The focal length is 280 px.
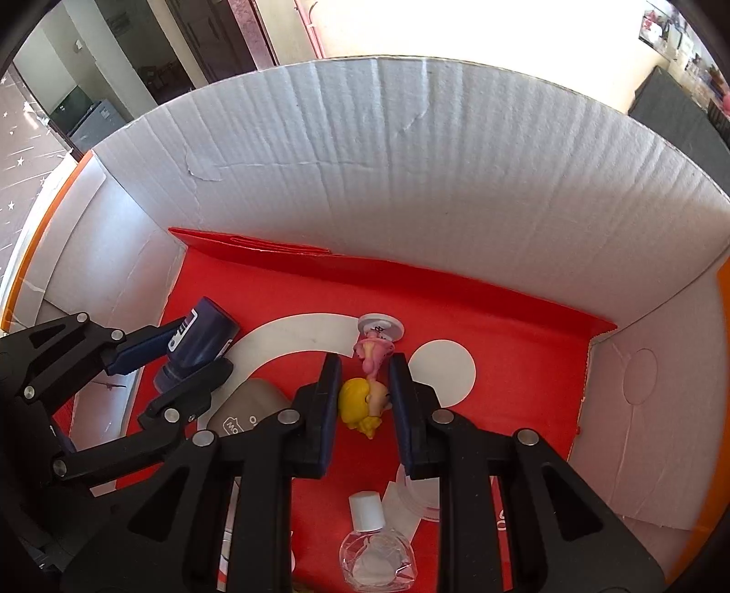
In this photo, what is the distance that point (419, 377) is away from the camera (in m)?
0.121

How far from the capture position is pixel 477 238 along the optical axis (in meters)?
0.086

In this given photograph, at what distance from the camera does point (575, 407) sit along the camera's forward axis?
9.9 centimetres

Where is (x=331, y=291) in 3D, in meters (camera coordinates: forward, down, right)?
(0.143, 0.000, -0.016)

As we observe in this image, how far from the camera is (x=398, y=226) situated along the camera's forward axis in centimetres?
9.6

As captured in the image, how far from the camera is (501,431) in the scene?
0.342 ft

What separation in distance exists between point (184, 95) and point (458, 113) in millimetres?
87

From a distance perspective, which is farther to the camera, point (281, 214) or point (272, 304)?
point (272, 304)

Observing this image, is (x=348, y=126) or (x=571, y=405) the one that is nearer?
(x=348, y=126)

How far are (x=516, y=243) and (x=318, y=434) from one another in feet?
0.276

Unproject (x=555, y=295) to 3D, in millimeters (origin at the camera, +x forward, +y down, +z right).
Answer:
(93, 2, 76)

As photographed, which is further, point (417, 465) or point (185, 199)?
point (185, 199)

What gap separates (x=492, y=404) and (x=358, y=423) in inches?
2.40

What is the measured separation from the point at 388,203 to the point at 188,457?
0.318 ft

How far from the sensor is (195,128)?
76 mm

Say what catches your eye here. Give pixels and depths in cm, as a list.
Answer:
- white cap (367,512): 9.1 cm
- red printed floor (524,365): 11.2 cm
- small doll (365,402): 9.8 cm

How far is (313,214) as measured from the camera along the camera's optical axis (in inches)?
4.13

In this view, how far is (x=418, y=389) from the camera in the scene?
9.4 cm
